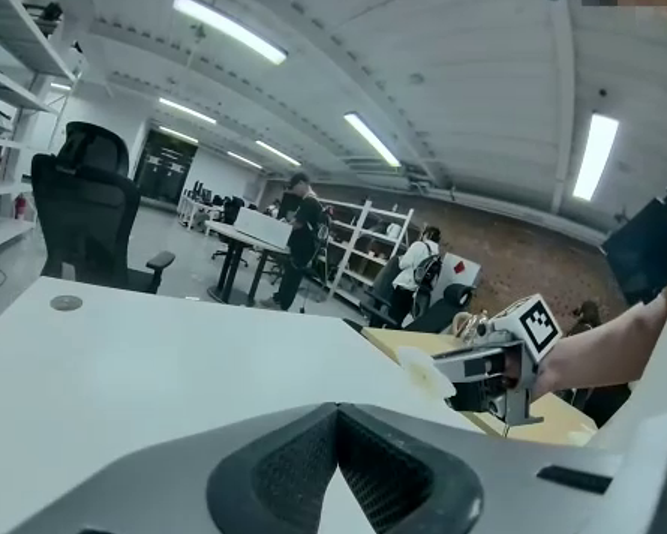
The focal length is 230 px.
**Question:** Distance from camera to pixel (508, 159): does it exceed 1 m?
**Answer:** Yes.

**Question:** How much farther away does pixel (237, 278) sit than pixel (541, 345)? Tell me briefly.
**Answer:** 2.94 m farther.

**Question:** Given pixel (334, 306) and pixel (195, 285), return the one farther from the camera. Tell me briefly.
**Answer:** Farther: pixel (334, 306)

**Question:** Does pixel (147, 204) or pixel (290, 120) sit farther from the camera? Tell me briefly.
**Answer:** Pixel (147, 204), I'd say.

**Question:** How far apart are pixel (195, 285) and pixel (508, 159) in real space, point to point? Tell me briefly.
**Answer:** That's roughly 4.14 m.

**Question:** distance from pixel (541, 345) to pixel (290, 120)? Tell me briefly.
**Answer:** About 4.57 m apart.

**Question:** Kindly provide the distance between pixel (237, 278) and pixel (147, 204). Tell me briefly.
**Answer:** My estimate is 4.44 m.

